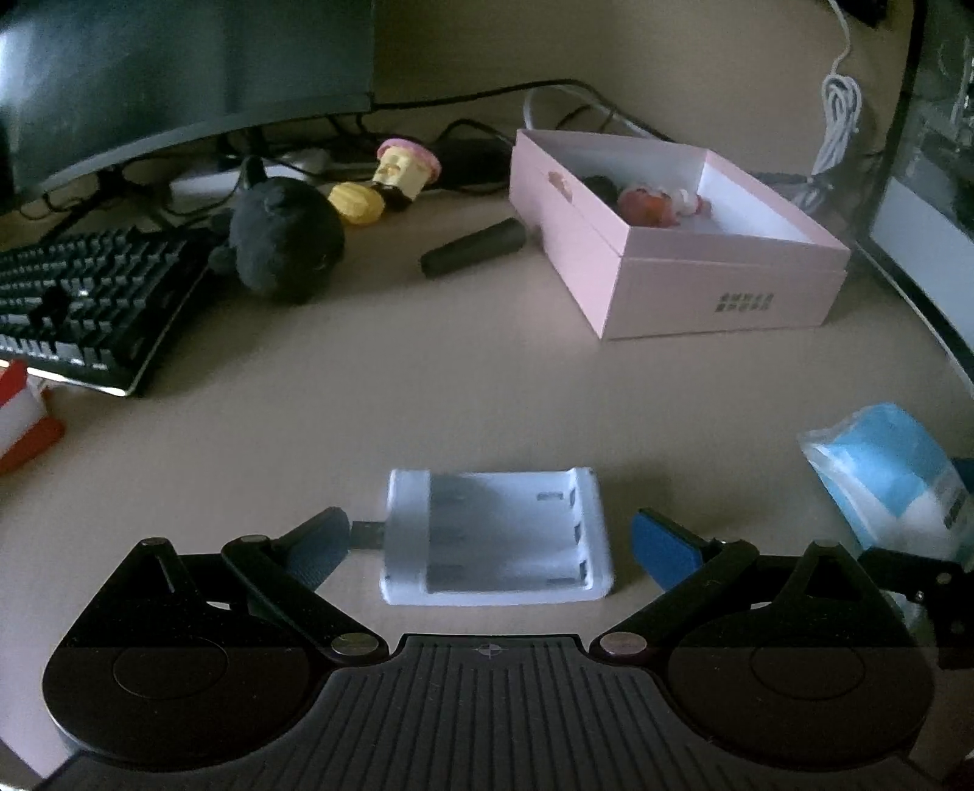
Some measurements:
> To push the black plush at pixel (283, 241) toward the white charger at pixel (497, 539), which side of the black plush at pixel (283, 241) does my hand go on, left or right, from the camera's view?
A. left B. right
A
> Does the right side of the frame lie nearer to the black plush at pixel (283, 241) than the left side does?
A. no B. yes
A
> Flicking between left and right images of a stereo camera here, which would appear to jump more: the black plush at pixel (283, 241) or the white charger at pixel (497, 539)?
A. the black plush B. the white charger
B
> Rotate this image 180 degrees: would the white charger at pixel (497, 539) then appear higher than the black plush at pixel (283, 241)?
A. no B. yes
B
